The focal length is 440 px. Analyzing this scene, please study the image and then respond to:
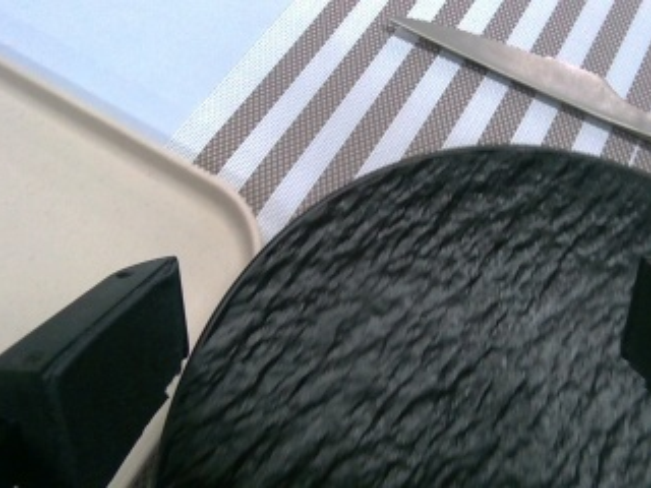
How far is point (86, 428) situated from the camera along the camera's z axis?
6.3cm

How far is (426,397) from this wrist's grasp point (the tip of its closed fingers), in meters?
0.045

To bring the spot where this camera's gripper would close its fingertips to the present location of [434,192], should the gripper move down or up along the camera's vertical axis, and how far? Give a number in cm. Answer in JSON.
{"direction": "up", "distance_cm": 2.4}

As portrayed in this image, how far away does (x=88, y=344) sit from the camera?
2.51 inches

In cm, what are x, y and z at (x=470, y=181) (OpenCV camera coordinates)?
(4.9, -2.1, 14.4)

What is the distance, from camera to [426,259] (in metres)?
0.141

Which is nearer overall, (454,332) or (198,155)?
(454,332)

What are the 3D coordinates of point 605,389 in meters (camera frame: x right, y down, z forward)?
(0.086, 0.045, 0.128)

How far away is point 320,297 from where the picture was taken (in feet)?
0.446

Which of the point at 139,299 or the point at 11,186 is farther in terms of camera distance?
the point at 11,186

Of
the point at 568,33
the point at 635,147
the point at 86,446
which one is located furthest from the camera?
the point at 568,33

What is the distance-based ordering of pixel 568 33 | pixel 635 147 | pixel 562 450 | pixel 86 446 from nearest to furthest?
pixel 86 446
pixel 562 450
pixel 635 147
pixel 568 33

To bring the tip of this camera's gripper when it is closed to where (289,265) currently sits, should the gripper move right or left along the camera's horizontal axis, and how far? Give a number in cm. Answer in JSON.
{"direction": "left", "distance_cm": 2.9}

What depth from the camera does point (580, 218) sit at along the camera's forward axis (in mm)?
141

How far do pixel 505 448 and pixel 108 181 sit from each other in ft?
0.533

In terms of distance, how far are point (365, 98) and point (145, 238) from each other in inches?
3.98

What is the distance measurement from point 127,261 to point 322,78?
105 millimetres

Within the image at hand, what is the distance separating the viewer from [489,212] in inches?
5.65

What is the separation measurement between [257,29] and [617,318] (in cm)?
18.2

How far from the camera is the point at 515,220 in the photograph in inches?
5.63

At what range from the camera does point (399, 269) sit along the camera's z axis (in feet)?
0.459

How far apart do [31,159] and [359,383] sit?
14.7 cm

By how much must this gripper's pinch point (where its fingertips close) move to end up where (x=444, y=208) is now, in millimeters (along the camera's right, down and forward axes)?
(21, -18, 32)

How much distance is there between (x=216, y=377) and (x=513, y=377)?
0.088 meters

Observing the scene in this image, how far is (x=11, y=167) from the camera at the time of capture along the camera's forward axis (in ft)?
0.570

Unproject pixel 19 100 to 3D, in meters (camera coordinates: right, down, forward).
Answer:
(-0.120, -0.056, 0.183)

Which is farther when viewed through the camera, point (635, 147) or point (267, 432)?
point (635, 147)
